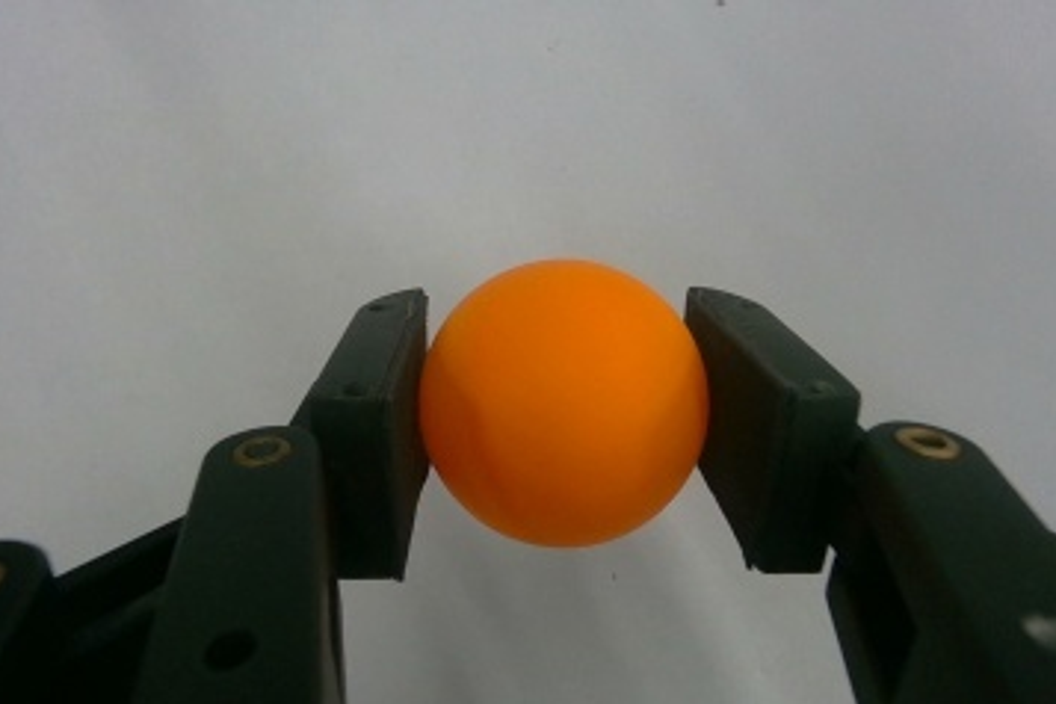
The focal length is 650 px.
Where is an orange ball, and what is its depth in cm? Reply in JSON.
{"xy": [566, 377], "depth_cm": 8.5}
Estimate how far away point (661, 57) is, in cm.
17.0
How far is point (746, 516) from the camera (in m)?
0.08
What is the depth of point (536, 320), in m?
0.09
